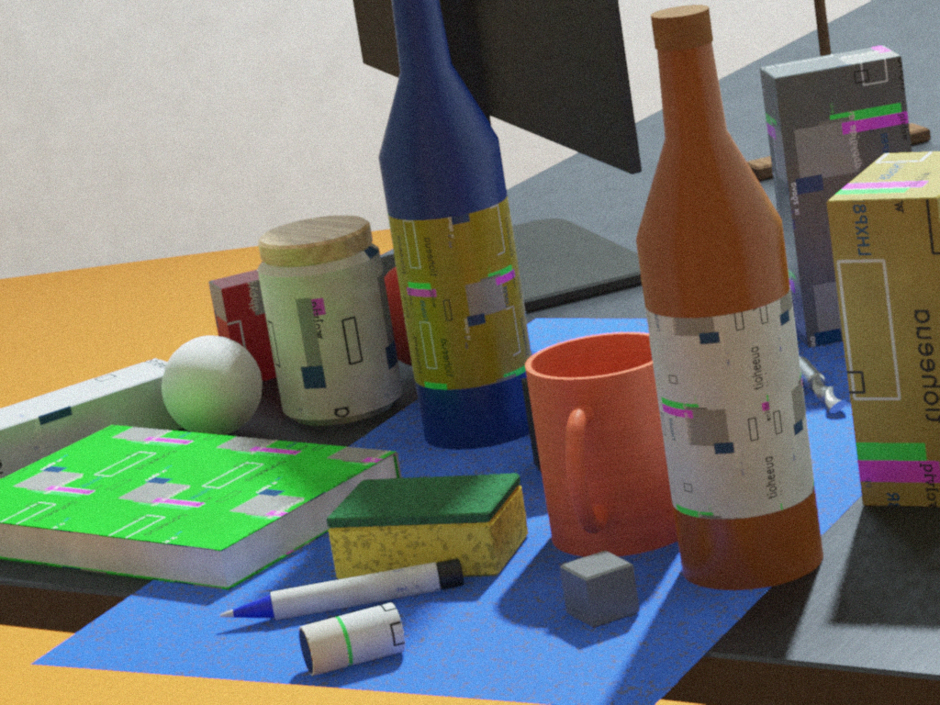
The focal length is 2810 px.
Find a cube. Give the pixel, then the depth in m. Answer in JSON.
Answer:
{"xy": [599, 588], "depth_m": 1.449}

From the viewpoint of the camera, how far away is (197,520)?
163.6cm

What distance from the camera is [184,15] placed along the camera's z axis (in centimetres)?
510.9

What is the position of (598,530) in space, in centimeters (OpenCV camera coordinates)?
(7.0, 9.6, 152.4)

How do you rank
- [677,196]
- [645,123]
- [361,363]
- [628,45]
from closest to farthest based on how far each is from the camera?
[677,196] < [361,363] < [645,123] < [628,45]

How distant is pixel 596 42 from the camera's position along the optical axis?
1.85 meters

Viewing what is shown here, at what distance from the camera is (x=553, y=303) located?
2053 mm

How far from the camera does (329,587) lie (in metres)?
1.53

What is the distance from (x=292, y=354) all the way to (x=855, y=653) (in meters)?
0.58

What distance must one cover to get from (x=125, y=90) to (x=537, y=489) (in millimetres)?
3595

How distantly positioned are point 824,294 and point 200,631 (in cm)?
53.1

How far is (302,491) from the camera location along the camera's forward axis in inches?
65.26

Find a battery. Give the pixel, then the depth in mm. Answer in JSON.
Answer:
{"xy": [352, 639], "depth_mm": 1441}

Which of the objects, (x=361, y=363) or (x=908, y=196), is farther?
(x=361, y=363)

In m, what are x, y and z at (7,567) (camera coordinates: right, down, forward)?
(-0.277, 0.129, 1.684)

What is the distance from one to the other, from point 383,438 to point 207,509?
19.1cm

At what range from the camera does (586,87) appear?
1889mm

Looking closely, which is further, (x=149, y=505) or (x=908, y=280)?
(x=149, y=505)

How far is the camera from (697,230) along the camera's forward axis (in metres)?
1.42
